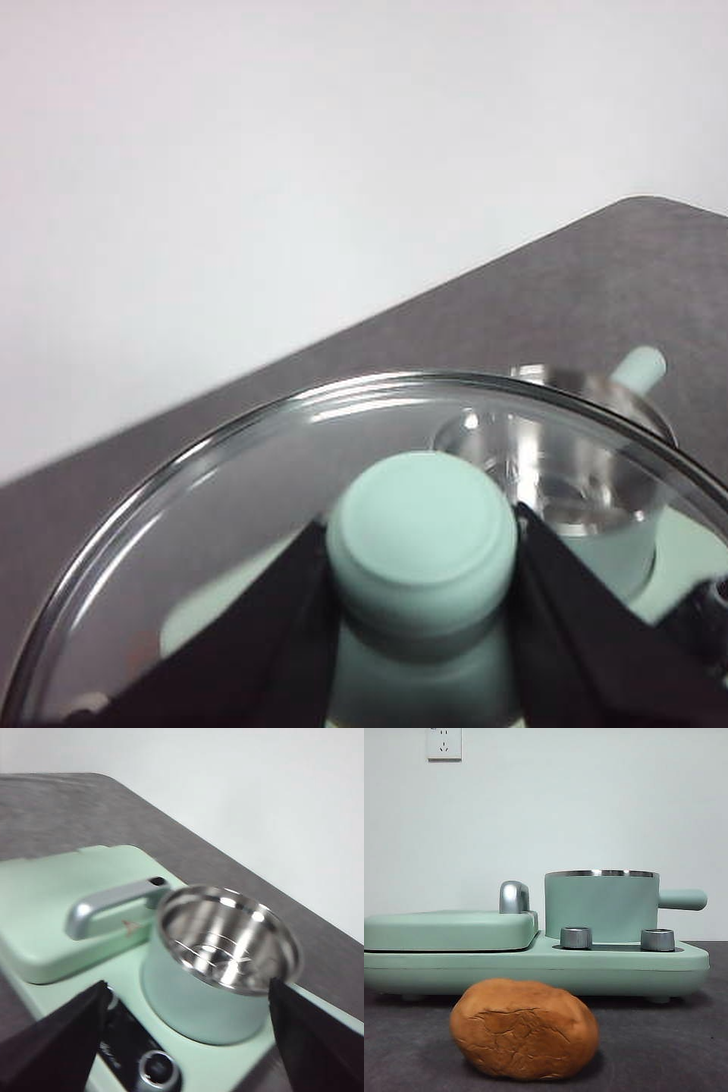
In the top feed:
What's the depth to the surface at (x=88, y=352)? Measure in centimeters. roughly 67.9 centimeters
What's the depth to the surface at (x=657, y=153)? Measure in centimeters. roughly 103.9 centimeters
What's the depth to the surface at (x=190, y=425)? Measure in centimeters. roughly 73.0 centimeters
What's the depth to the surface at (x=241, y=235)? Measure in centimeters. roughly 71.3 centimeters
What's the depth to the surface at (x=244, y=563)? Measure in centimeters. roughly 18.1 centimeters
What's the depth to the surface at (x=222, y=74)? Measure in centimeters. roughly 63.5 centimeters
